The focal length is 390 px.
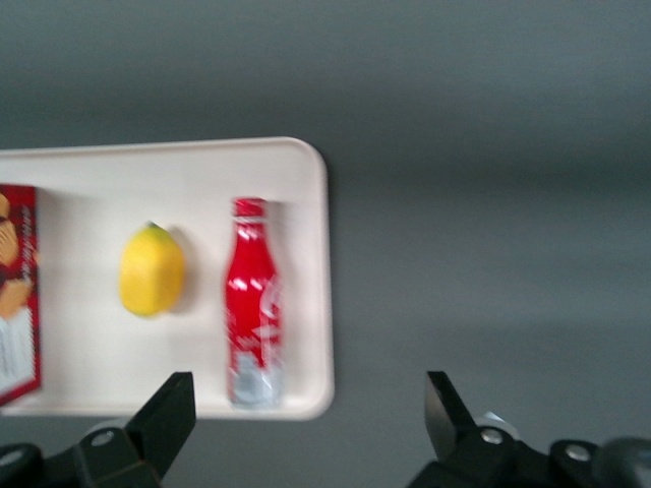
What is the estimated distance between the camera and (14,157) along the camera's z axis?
1.293ft

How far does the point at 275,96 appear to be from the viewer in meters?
0.374

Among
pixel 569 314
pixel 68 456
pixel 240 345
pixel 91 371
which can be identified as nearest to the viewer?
pixel 68 456

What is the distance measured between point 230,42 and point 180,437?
14.19 inches

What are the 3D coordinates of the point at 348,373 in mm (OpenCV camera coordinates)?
(18, 127, 385)

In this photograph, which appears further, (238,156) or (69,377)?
(69,377)

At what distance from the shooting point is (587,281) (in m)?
0.363

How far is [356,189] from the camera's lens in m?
0.374

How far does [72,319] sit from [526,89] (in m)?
0.498

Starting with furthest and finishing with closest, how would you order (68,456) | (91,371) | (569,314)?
1. (91,371)
2. (569,314)
3. (68,456)

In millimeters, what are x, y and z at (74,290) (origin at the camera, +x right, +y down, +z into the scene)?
(-261, 47, 396)

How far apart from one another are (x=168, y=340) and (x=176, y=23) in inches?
12.28

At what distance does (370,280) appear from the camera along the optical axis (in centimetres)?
37.8

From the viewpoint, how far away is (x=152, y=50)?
0.380 metres

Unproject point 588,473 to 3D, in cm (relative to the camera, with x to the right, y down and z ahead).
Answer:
(5.5, 4.9, 8.3)

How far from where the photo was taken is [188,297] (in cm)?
38.9

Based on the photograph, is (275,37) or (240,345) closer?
(240,345)

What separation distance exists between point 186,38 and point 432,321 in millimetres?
363

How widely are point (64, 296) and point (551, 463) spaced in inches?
17.56

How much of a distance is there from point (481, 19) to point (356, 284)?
27.2 cm

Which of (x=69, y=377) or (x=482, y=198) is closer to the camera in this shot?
(x=482, y=198)

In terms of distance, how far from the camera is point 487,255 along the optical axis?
36.8 centimetres

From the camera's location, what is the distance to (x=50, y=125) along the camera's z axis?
39.2cm
